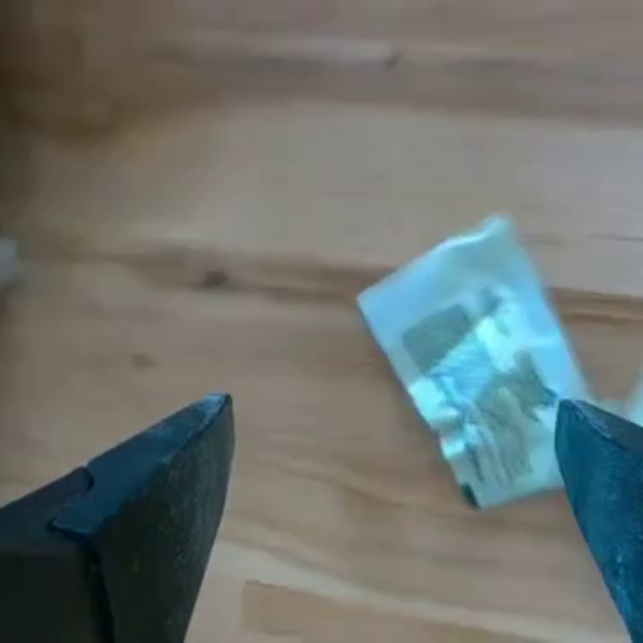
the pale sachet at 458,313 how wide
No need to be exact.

Roughly 3cm.

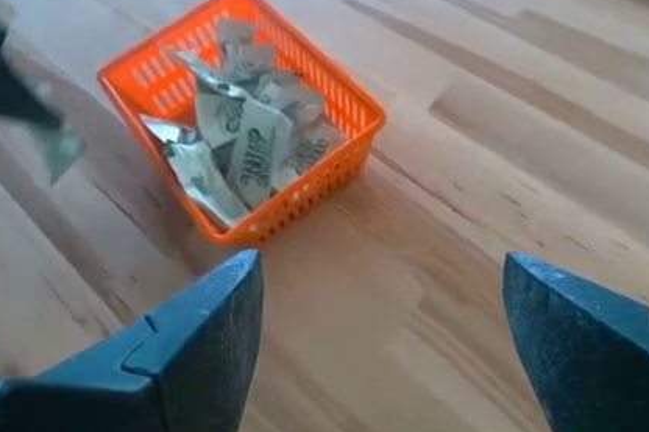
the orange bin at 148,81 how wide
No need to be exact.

Roughly 11cm.

